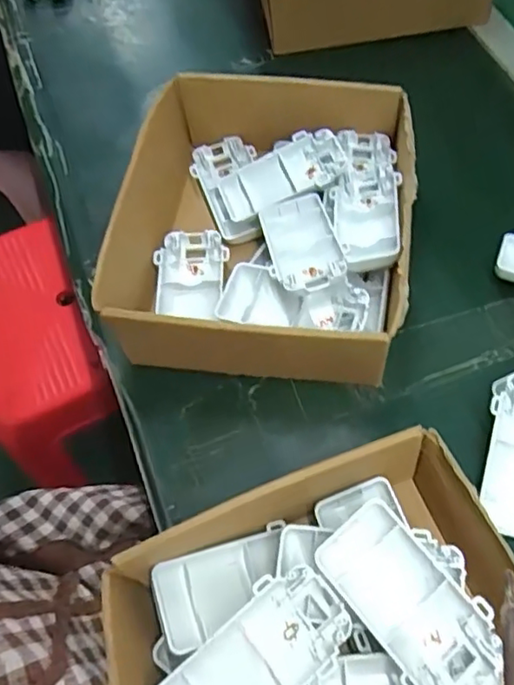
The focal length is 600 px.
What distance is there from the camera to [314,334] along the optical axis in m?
0.337

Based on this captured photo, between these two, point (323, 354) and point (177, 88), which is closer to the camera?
point (323, 354)

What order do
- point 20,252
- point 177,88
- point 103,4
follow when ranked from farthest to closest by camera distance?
1. point 20,252
2. point 103,4
3. point 177,88

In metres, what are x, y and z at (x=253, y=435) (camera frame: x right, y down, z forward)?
(0.001, 0.059, 0.384)

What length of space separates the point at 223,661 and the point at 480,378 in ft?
0.761

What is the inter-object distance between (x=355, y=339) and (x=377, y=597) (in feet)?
0.442

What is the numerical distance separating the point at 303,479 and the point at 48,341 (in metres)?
0.558

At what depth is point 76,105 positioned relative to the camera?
56.5 cm

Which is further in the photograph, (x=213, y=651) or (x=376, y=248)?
(x=376, y=248)

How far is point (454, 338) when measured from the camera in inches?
15.98

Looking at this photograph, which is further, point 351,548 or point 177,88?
point 177,88

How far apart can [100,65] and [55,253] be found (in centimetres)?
30.1

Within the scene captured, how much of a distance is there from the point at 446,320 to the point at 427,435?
13.1 cm

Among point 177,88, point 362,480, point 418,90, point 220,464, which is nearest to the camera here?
point 362,480

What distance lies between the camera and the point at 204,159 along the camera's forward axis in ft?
1.565

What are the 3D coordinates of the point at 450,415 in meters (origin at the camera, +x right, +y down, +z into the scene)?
(0.130, 0.049, 0.386)

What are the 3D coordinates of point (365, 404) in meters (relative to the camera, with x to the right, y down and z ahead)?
(0.073, 0.041, 0.386)

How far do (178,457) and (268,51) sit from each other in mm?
380

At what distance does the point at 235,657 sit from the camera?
0.287 m

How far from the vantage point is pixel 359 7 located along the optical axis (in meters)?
0.504

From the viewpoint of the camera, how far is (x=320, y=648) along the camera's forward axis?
0.945ft

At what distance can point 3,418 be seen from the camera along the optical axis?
728 mm

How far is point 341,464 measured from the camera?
0.305m
